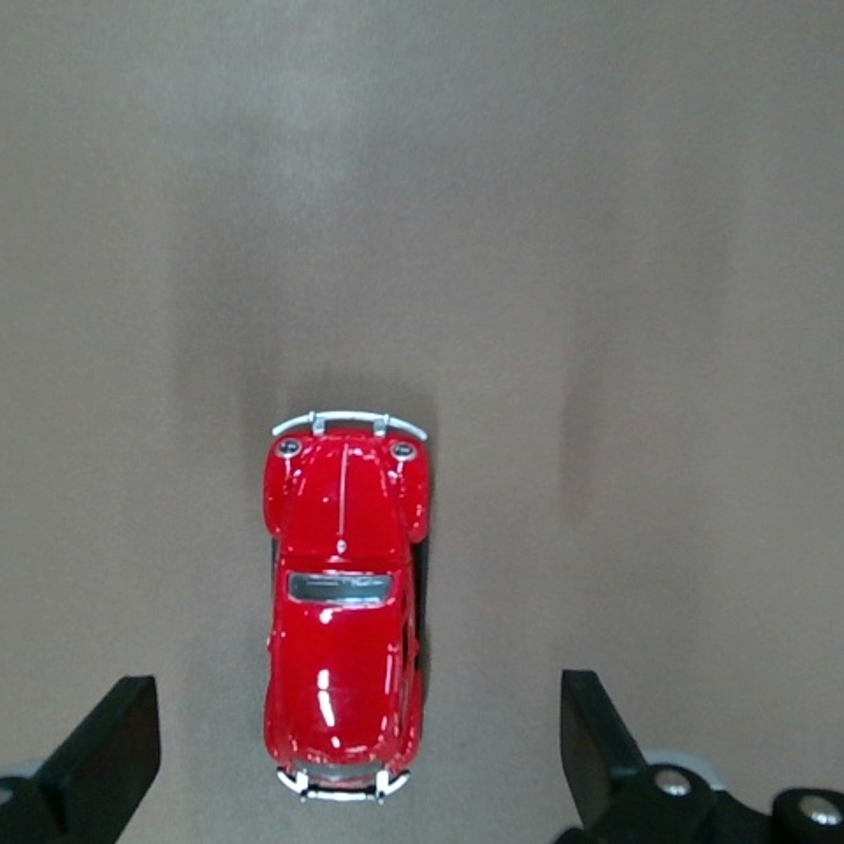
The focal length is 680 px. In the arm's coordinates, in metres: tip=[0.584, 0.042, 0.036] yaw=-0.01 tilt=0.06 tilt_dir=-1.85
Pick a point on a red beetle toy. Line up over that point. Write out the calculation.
Red beetle toy: pixel (341, 605)
Where the gripper would land: (366, 668)
Offset right in the picture ≈ -0.006 m
Offset up in the picture ≈ 0.017 m
Picture right, in the arm's axes = (cos(yaw), sin(yaw)) = (cos(-0.01), sin(-0.01)) = (1.000, -0.010)
Picture up, in the arm's axes = (-sin(yaw), cos(yaw)) = (0.010, 1.000)
Move = offset right · picture right + offset up · picture up = -0.006 · (1.000, -0.010) + 0.017 · (0.010, 1.000) = (-0.006, 0.017) m
New position = tip + move = (0.584, 0.042) + (-0.006, 0.017) = (0.578, 0.059) m
Distance to move = √((-0.006)² + 0.017²) = 0.018 m
Already lined up (within 0.02 m)? 0.018 < 0.02, so yes
